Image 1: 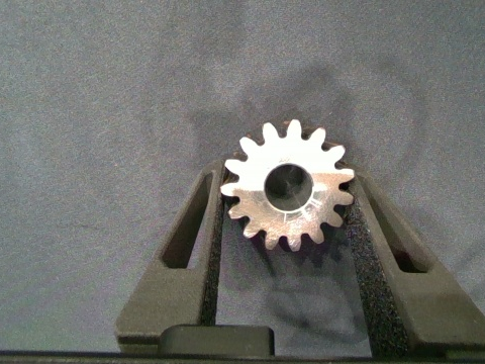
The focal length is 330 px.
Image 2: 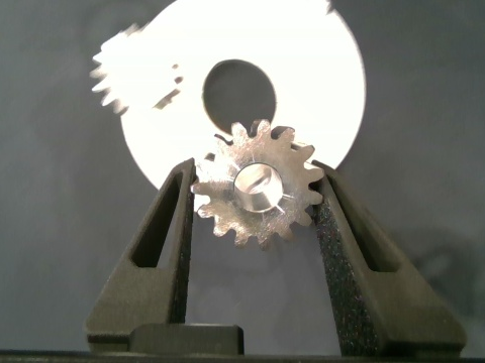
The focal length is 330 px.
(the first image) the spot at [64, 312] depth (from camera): 14.6 centimeters
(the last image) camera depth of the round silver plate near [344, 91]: 19.6 centimeters
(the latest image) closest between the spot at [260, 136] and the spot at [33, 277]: The spot at [260, 136]
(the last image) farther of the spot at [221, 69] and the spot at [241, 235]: The spot at [221, 69]
